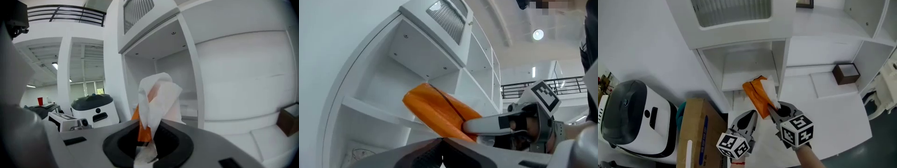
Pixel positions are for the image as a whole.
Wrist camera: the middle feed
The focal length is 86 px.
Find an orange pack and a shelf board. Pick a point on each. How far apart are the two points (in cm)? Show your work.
Orange pack: pixel (438, 111), depth ≈ 15.3 cm
Shelf board: pixel (371, 110), depth ≈ 13.2 cm
Gap in the image plane ≈ 12.3 cm
Depth gap = 15.3 - 13.2 = 2.1 cm
Distance = √(gap in the image plane² + depth gap²) = √(12.3² + 2.1²) = 12.5 cm
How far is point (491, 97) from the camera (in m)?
0.582
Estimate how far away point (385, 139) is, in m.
0.334
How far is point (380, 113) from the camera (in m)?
0.142
